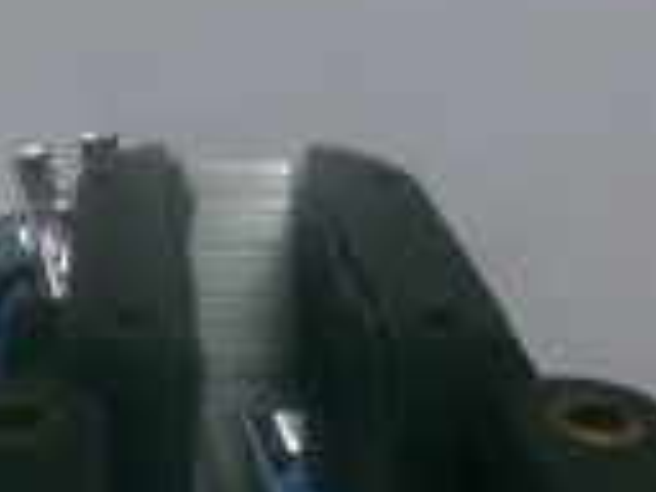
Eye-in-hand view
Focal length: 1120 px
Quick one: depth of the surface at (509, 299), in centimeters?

18.5 centimeters

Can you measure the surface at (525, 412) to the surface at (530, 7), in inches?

5.8 inches

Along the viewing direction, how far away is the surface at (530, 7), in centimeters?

21.0 centimeters

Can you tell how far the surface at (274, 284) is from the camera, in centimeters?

10.4 centimeters

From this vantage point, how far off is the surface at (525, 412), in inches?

2.9 inches

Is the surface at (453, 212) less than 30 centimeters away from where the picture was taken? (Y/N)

Y

